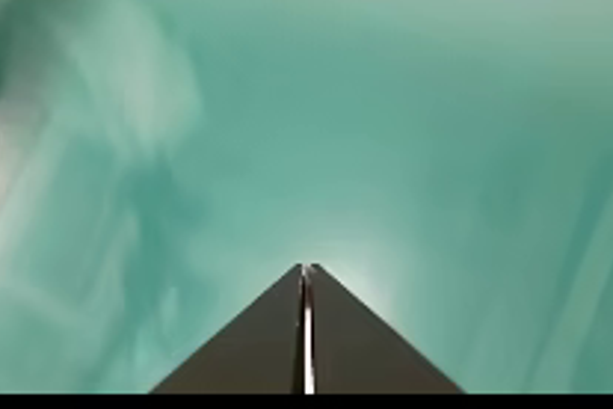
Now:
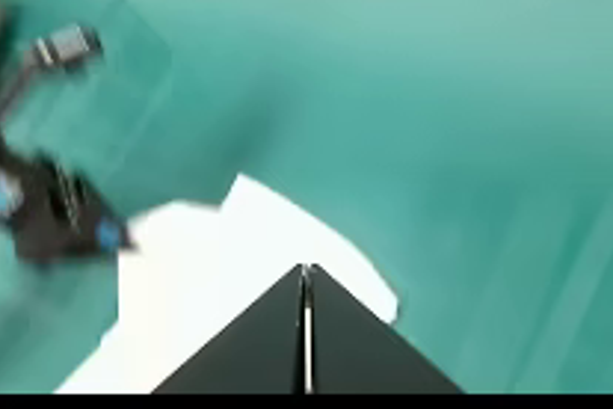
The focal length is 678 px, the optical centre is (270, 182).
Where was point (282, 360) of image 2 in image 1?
on the gripper
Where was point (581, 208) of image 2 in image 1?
[581, 221]
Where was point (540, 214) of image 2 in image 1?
[537, 229]
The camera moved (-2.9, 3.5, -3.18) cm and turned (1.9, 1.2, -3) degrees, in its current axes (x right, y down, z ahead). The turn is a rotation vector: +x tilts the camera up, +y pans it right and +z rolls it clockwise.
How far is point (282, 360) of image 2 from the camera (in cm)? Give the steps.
Match in image 1: it moves with the camera, so can't triangulate
Estimated depth ≈ 11.6 cm
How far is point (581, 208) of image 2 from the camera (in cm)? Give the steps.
Match in image 1: (581, 221)
Lens distortion: small
With the camera's turn undone = (581, 221) rotated by (-1.9, -1.2, 3) degrees = (562, 259)
Disparity in y = 259 - 208 = 51 px
Pixels from centre = 259 - 182 = 77 px
Depth = (focal length * move down - pixels from centre * move ahead) / disparity = (678 * 3.5 - 77 * (-3.18)) / 51 = (2373 - (-244.86)) / 51 = 2617.86 / 51 = 51.3 cm
